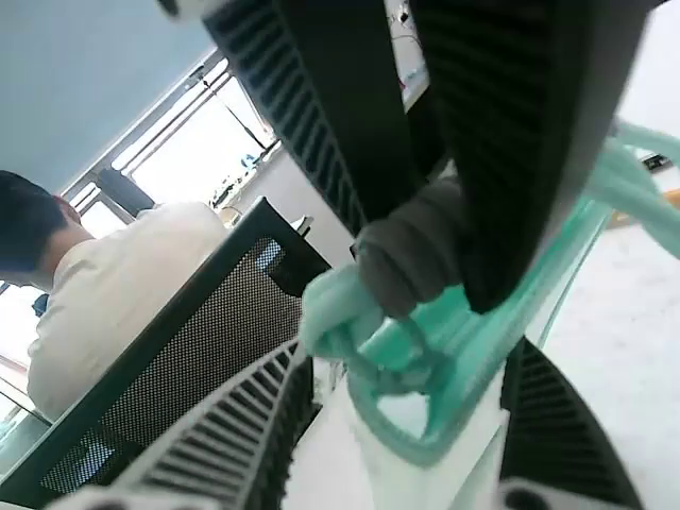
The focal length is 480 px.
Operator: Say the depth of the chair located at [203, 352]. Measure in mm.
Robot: 596mm
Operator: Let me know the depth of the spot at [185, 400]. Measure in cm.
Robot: 58.9cm
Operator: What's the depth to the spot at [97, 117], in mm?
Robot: 2276mm
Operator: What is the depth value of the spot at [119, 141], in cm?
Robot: 235.0cm
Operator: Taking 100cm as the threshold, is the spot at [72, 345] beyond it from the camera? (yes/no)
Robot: No
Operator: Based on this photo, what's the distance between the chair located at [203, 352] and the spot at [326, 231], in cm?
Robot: 212.6cm
